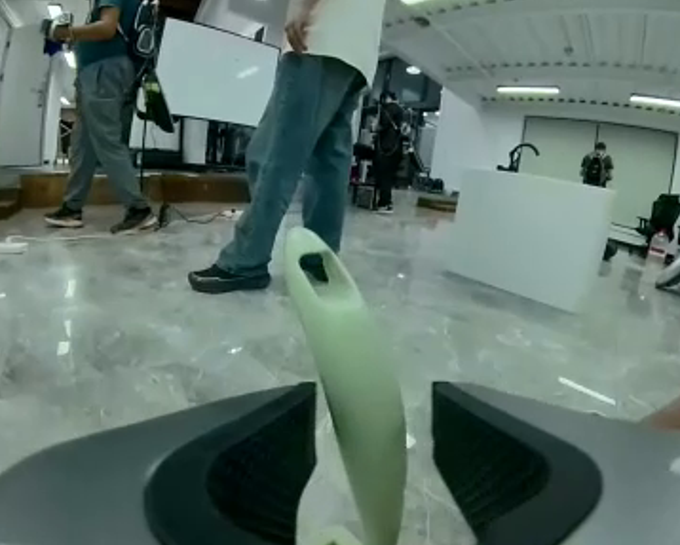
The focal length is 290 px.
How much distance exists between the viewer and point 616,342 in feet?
2.55

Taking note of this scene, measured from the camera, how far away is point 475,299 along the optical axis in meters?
1.12

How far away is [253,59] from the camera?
233.4 centimetres

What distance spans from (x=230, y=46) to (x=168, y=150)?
155.6 cm

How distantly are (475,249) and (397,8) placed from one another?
383.0 cm

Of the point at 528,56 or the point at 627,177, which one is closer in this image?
the point at 528,56

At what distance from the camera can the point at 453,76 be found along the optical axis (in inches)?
181.27

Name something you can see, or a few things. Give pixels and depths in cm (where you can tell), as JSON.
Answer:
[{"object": "person", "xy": [323, 57], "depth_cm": 79.0}, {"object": "brush", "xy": [344, 397]}]

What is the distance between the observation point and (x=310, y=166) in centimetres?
110.3

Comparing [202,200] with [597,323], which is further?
[202,200]

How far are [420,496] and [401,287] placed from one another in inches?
34.05

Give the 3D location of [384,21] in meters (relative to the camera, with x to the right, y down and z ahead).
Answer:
(0.573, -3.761, 3.342)

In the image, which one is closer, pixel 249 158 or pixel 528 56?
pixel 249 158

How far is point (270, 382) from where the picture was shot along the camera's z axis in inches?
23.25

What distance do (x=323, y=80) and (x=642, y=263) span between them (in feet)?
15.07

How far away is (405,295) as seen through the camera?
1.10 m

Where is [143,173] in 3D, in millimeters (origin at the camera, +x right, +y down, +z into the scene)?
(-1883, -893, 2383)

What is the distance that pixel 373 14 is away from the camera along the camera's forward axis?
0.78 metres
